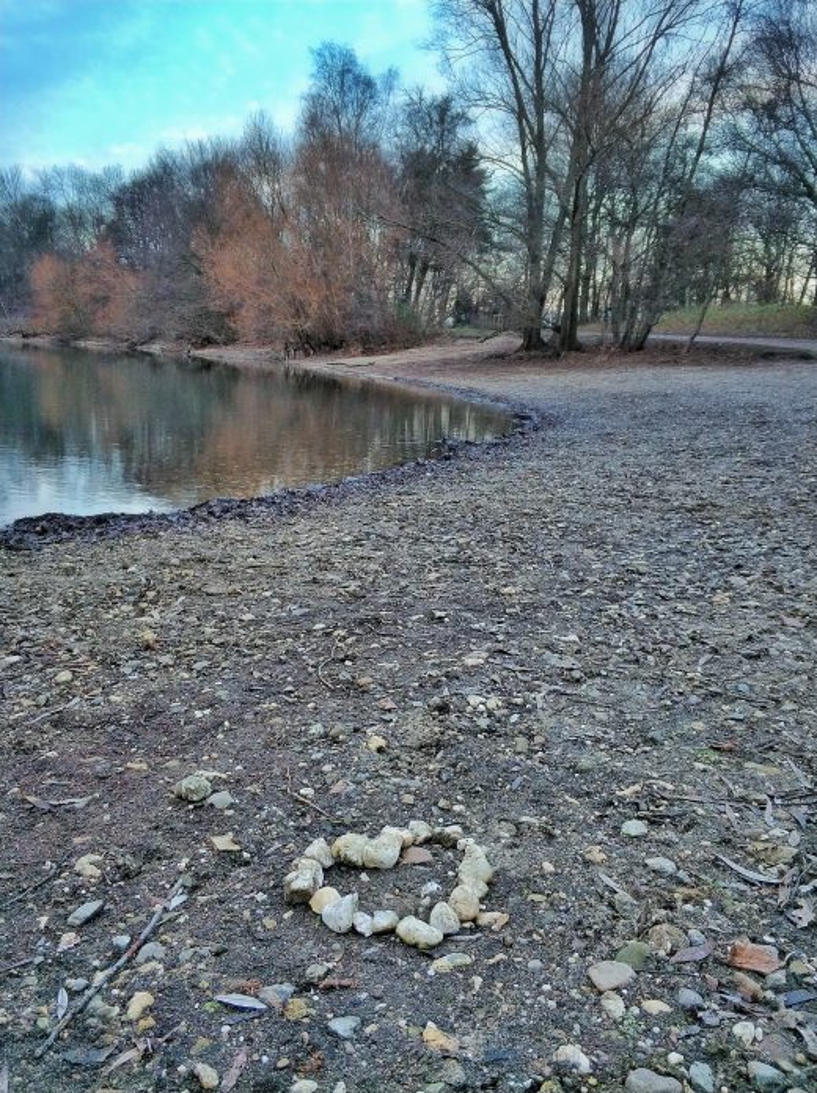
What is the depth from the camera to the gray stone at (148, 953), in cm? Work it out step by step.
Edge pixels: (134, 958), (166, 952)
True size across the line of sight ≈ 10.2 cm
Size in the image = sqrt((166 - 134)^2 + (958 - 952)^2) = 33 px
Focal length ≈ 750 px
Distance = focal length * true size / size in the image = 750 * 10.2 / 33 = 231.8 cm
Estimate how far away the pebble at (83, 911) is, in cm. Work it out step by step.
Edge pixels: (69, 925), (103, 901)
True size across the line of sight ≈ 14.2 cm
Size in the image = sqrt((103 - 69)^2 + (925 - 901)^2) = 42 px
Distance = focal length * true size / size in the image = 750 * 14.2 / 42 = 253.6 cm
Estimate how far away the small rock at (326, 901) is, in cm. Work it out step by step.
Edge pixels: (310, 909), (336, 889)
True size across the line of sight ≈ 11.1 cm
Size in the image = sqrt((336 - 310)^2 + (909 - 889)^2) = 33 px
Distance = focal length * true size / size in the image = 750 * 11.1 / 33 = 252.3 cm
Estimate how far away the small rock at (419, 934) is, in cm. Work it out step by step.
Edge pixels: (397, 924), (439, 945)
True size across the line of sight ≈ 14.9 cm
Size in the image = sqrt((439 - 397)^2 + (945 - 924)^2) = 47 px
Distance = focal length * true size / size in the image = 750 * 14.9 / 47 = 237.8 cm
